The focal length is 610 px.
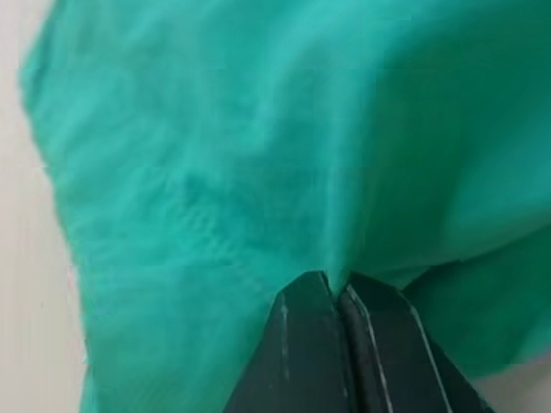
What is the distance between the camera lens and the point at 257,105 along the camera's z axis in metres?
0.102

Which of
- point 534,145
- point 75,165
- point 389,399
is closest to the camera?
point 389,399

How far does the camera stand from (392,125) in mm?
84

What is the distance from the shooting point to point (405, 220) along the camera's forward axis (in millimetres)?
93

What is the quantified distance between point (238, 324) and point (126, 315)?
0.022 metres

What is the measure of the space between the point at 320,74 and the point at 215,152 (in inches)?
1.03

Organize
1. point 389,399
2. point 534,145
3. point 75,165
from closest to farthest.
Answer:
point 389,399
point 534,145
point 75,165

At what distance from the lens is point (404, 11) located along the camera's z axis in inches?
3.20

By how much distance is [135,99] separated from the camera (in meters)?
0.135

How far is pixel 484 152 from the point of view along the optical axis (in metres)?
0.091

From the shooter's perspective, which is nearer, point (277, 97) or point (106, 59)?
point (277, 97)

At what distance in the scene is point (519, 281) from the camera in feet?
0.340

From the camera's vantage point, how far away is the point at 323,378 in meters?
0.065

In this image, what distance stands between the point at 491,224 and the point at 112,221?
76mm

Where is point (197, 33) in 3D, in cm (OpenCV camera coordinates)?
(-1.5, -3.3, 11.7)

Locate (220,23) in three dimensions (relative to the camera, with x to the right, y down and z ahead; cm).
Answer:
(-1.0, -3.4, 11.4)

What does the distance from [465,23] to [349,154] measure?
2.3cm

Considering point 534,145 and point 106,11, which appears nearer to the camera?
point 534,145

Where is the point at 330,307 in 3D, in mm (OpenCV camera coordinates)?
(7, 13, 78)

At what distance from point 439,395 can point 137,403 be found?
5.7 cm

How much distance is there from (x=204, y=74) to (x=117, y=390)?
0.059 m

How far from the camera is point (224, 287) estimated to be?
0.104 metres

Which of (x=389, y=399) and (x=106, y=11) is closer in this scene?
(x=389, y=399)
